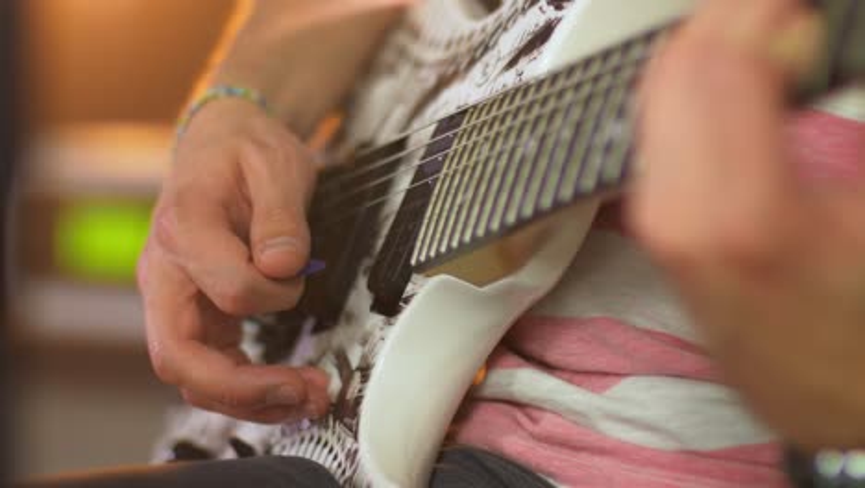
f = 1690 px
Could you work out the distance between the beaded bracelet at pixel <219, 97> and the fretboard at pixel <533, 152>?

~0.484 metres.

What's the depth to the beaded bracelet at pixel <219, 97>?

~1.379 metres.

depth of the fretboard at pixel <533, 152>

~0.960 metres.

